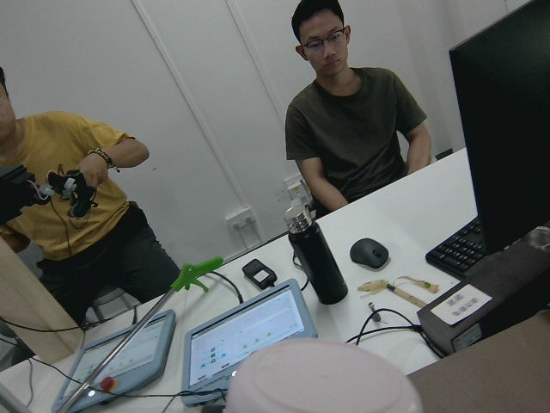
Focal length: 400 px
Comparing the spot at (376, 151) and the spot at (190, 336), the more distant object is the spot at (376, 151).
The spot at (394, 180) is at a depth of 1.51 m.
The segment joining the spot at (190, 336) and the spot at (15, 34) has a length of 1.90 m.
